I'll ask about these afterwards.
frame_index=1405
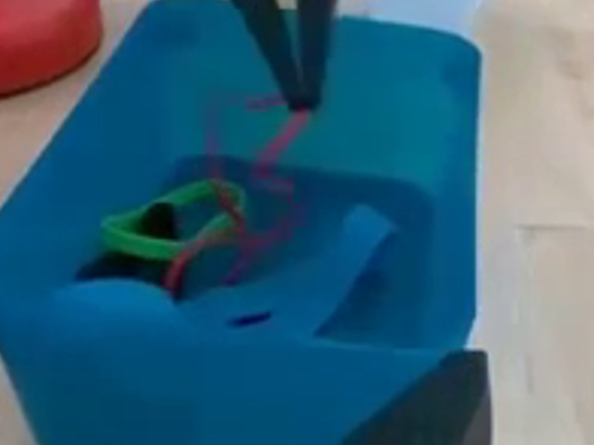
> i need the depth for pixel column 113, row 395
26.7 cm
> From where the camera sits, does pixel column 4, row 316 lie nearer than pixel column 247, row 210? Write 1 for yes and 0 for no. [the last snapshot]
1
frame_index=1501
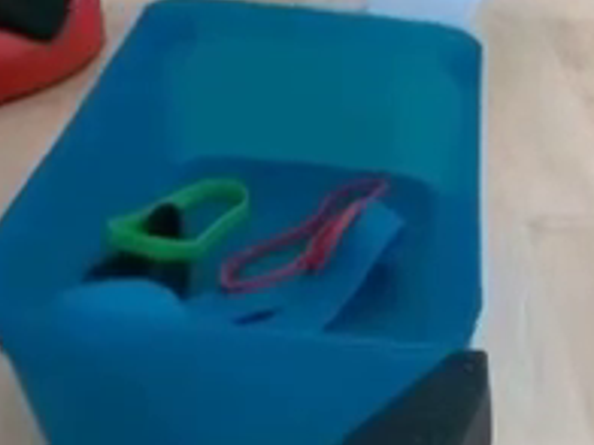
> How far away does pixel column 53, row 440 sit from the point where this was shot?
28.5 cm
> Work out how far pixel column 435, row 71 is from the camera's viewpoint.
39.3 cm
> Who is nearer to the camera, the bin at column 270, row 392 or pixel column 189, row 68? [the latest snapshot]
The bin at column 270, row 392
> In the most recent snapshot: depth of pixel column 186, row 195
37.6 cm
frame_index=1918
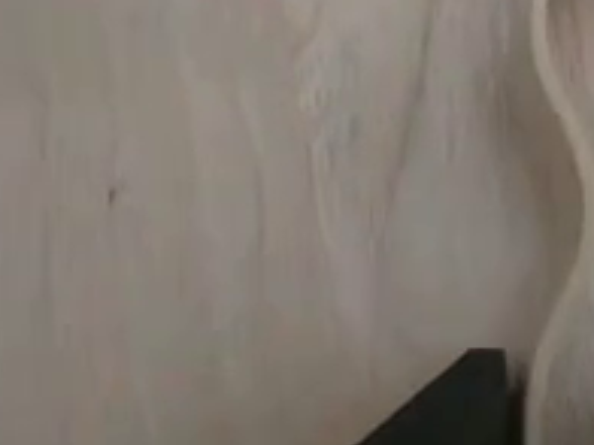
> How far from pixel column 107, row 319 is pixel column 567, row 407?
5.2 cm
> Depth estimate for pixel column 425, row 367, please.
11.0 cm
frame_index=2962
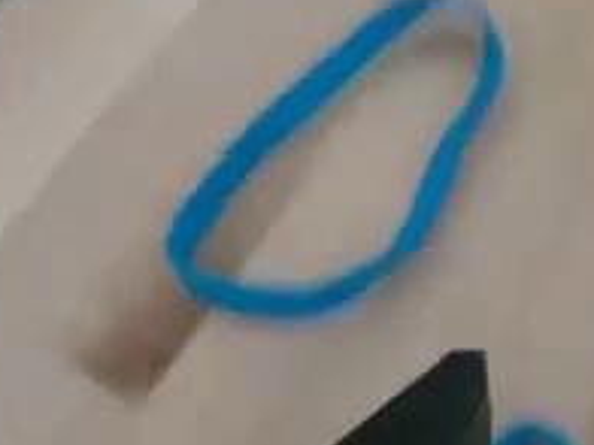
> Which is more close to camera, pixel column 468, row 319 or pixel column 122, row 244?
Pixel column 468, row 319
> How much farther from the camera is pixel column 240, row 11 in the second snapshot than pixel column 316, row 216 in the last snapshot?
21.3 cm
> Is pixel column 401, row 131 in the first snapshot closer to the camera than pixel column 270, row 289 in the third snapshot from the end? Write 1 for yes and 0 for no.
0
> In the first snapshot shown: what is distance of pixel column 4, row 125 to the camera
43.6 cm
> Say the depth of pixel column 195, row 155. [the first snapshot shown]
41.9 cm
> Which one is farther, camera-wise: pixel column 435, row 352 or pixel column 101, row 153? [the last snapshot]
Pixel column 101, row 153
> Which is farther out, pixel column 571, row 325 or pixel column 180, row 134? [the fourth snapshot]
Pixel column 180, row 134
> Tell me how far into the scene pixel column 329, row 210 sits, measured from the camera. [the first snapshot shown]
39.6 cm
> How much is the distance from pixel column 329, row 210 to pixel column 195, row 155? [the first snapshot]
6.2 cm
